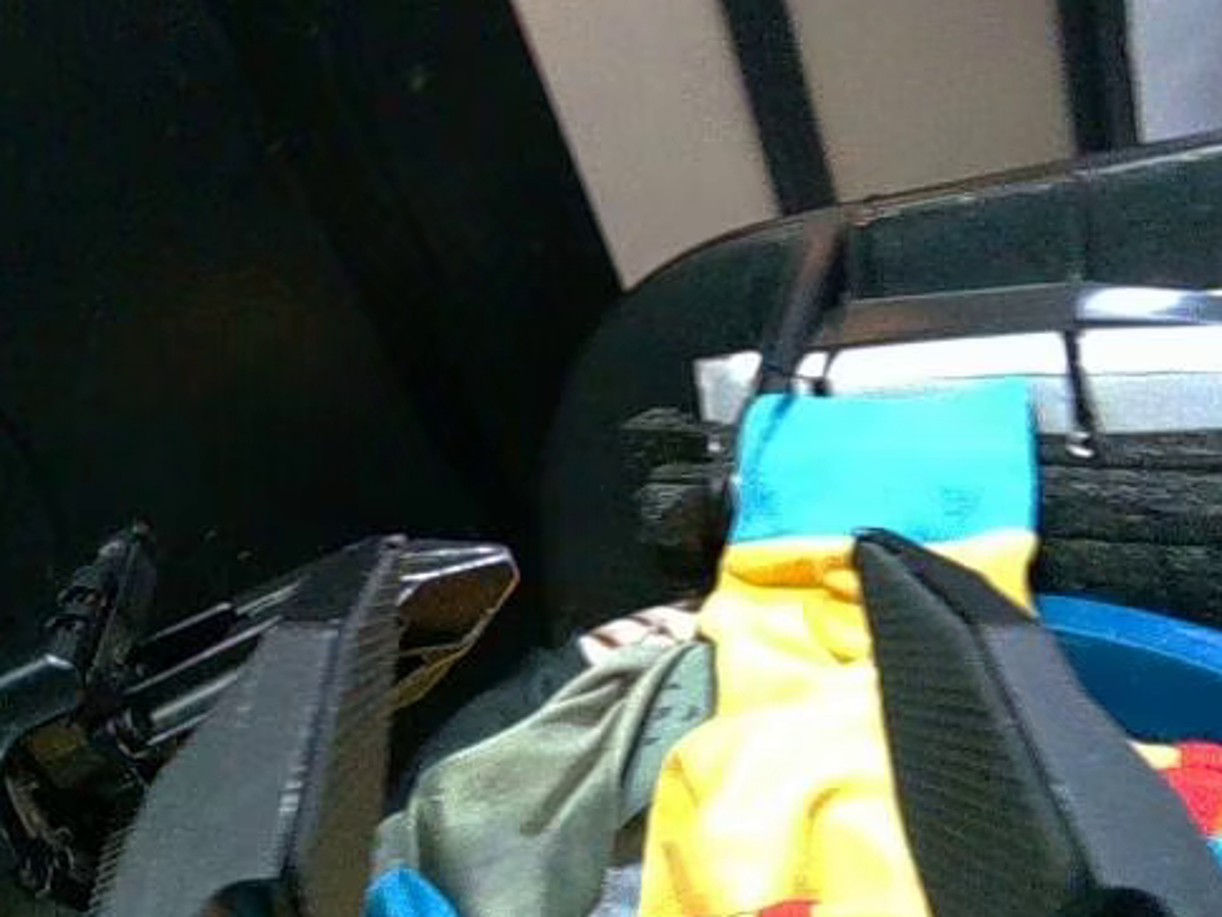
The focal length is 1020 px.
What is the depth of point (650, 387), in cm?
44.6
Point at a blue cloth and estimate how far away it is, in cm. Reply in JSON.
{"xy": [927, 468], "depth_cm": 30.3}
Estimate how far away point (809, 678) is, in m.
0.266
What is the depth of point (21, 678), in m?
0.173
